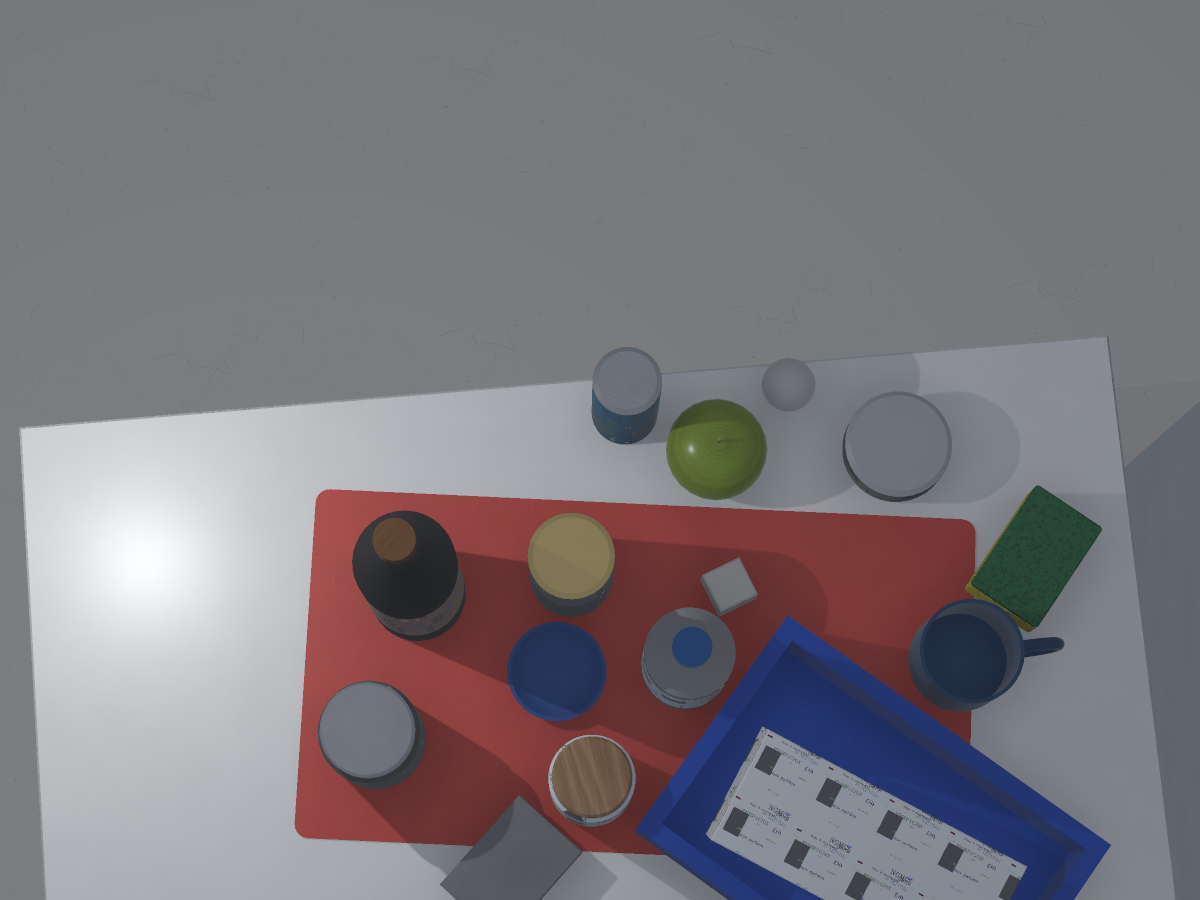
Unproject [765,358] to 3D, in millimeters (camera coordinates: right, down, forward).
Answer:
(190, -105, 3231)

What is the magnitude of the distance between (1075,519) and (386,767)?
575mm

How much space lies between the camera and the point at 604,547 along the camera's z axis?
6.979 ft

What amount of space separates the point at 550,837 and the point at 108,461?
466 mm

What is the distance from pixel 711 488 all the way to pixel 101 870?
563mm

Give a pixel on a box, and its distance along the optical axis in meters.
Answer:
(849,834), 2.109 meters

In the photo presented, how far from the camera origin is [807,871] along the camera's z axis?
210.6 cm

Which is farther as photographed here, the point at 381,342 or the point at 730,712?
the point at 381,342

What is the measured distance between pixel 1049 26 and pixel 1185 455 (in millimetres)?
736

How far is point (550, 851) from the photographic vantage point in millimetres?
2181

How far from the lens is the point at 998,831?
87.04 inches

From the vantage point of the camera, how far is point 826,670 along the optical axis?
86.11 inches

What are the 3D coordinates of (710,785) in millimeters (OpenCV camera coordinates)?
(87, 264, 2215)

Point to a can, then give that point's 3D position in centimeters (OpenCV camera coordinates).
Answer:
(897, 446), at (23.6, -0.3, 223.2)

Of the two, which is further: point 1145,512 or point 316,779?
point 1145,512

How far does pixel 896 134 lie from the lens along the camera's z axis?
10.758 ft

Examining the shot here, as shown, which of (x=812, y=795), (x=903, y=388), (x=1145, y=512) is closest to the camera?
(x=812, y=795)

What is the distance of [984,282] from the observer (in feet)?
10.659

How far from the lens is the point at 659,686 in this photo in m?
2.130
